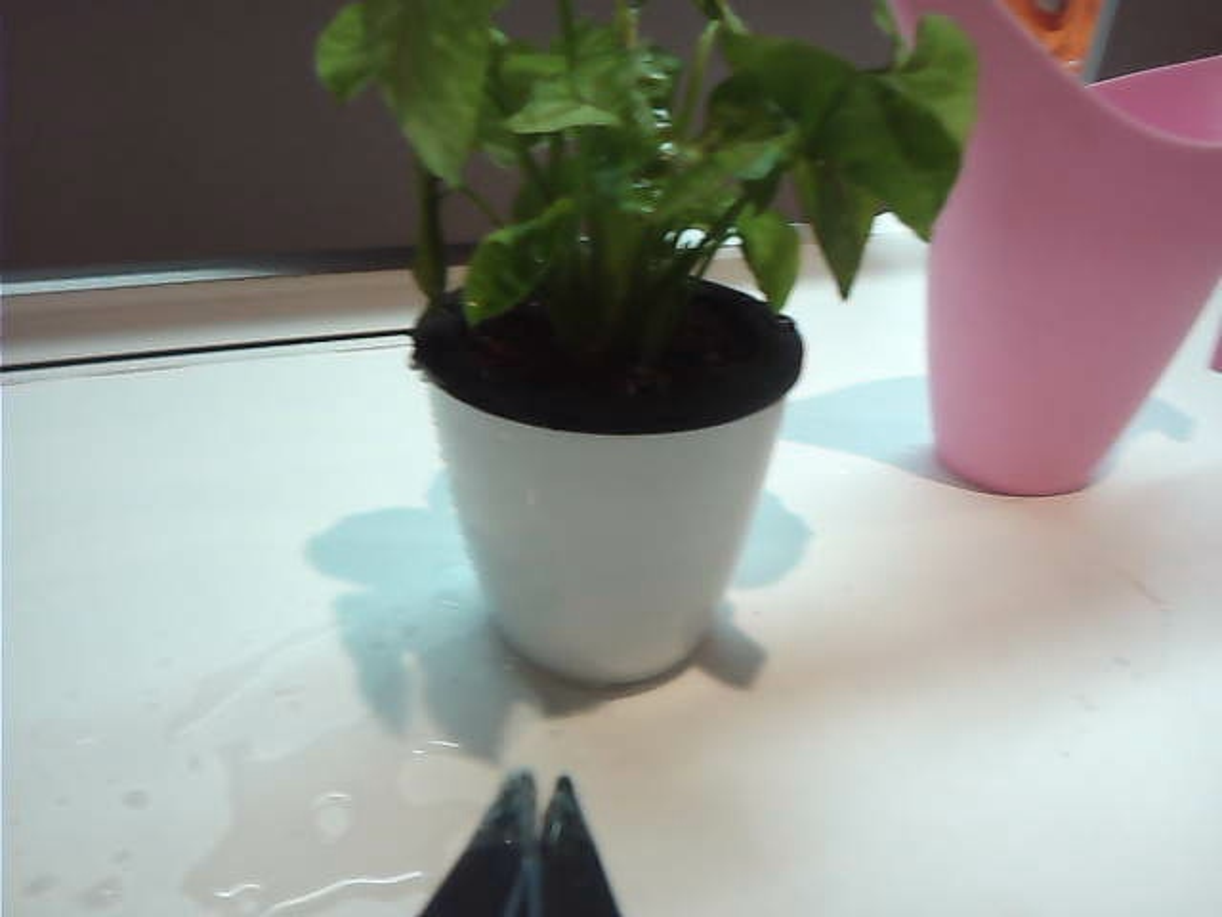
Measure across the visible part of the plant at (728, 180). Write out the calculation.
Physical size ≈ 15.7 cm
Edges: (417, 180), (953, 180)
Apparent size = 953 - 417 = 536 px
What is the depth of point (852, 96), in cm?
22.8
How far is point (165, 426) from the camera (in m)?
0.480
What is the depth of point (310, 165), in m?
0.647
